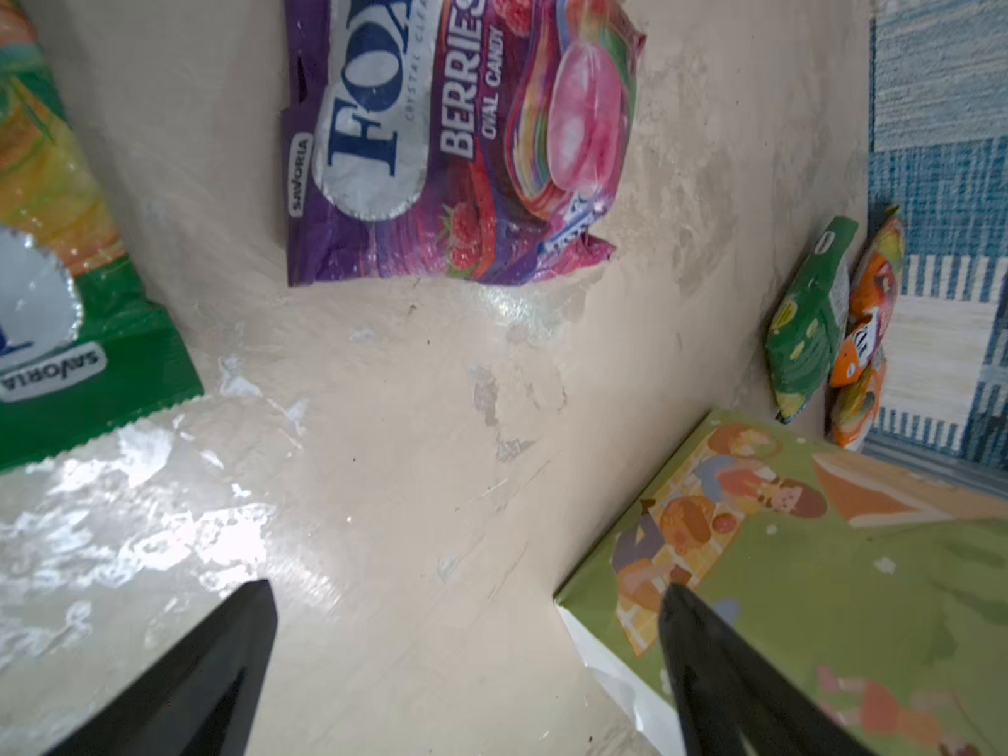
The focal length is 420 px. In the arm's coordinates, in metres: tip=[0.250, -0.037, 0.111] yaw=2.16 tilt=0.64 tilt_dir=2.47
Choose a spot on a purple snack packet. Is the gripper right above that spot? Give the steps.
Purple snack packet: pixel (456, 119)
Going straight down, the gripper lands at: (318, 441)
Offset right in the picture ≈ 0.041 m
Offset up in the picture ≈ 0.108 m
Picture right, in the arm's axes = (cos(yaw), sin(yaw)) = (cos(2.16), sin(2.16)) = (-0.556, 0.831)
Picture up, in the arm's axes = (-sin(yaw), cos(yaw)) = (-0.831, -0.556)
Move = offset right * picture right + offset up * picture up = 0.041 * (-0.556, 0.831) + 0.108 * (-0.831, -0.556) = (-0.113, -0.026) m
New position = tip + move = (0.250, -0.037) + (-0.113, -0.026) = (0.137, -0.063) m
Length of the move = sqrt((-0.113)^2 + (-0.026)^2) = 0.116 m
Lined up (within 0.02 m)? 0.116 >= 0.02, so no
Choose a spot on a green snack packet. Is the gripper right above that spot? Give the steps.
Green snack packet: pixel (804, 337)
Going straight down, the gripper lands at: (318, 441)
Offset right in the picture ≈ 0.415 m
Offset up in the picture ≈ -0.005 m, ignoring height (the point only appears above the landing spot because of the viewpoint)
Picture right, in the arm's axes = (cos(yaw), sin(yaw)) = (cos(2.16), sin(2.16)) = (-0.556, 0.831)
Picture up, in the arm's axes = (-sin(yaw), cos(yaw)) = (-0.831, -0.556)
Move = offset right * picture right + offset up * picture up = 0.415 * (-0.556, 0.831) + (-0.005) * (-0.831, -0.556) = (-0.227, 0.348) m
New position = tip + move = (0.250, -0.037) + (-0.227, 0.348) = (0.023, 0.311) m
Length of the move = sqrt((-0.227)^2 + 0.348^2) = 0.415 m
Lined up (within 0.02 m)? 0.415 >= 0.02, so no
